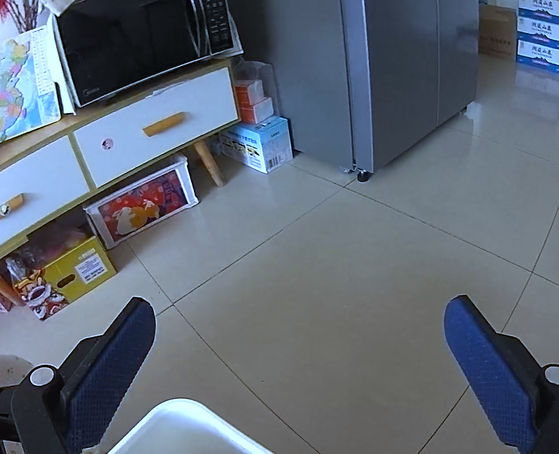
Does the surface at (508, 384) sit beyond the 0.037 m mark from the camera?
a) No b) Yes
b
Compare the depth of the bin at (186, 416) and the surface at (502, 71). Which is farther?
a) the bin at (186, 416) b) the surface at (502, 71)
b
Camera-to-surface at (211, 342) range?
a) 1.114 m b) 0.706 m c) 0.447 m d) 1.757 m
b
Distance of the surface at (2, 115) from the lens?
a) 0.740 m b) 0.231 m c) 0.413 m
a
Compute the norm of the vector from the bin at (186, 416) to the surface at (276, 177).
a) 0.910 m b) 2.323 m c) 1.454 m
a
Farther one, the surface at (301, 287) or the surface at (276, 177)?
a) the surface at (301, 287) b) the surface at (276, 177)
b
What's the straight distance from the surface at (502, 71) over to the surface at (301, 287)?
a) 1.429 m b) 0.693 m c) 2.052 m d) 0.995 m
c
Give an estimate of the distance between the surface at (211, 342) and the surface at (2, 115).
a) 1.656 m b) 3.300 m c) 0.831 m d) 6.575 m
c
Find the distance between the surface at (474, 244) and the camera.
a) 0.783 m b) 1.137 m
a
